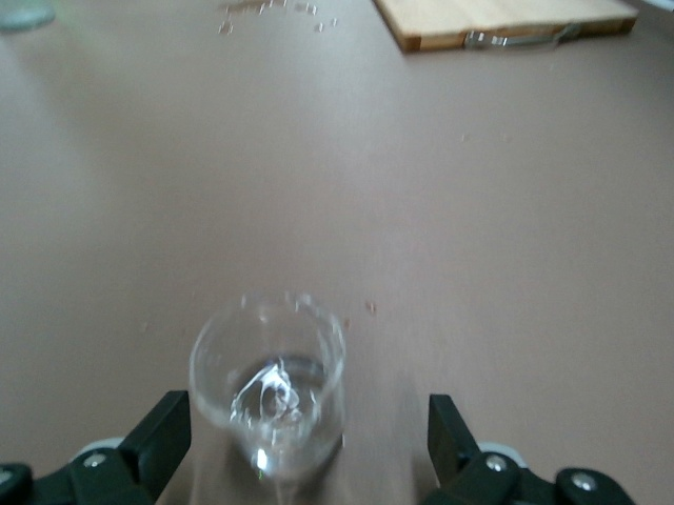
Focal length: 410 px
How far into the scene is pixel (574, 265), counting from the camera? Round it. Reply in plain English.
Roughly 8 in.

Where along the depth axis is pixel (21, 182), counting from the camera? Round it. Reply in plain English.
Pixel (21, 182) sits about 11 in away.

Can you see whether pixel (438, 118) or pixel (361, 296) is farther from the camera? Reply in plain English.
Probably pixel (438, 118).

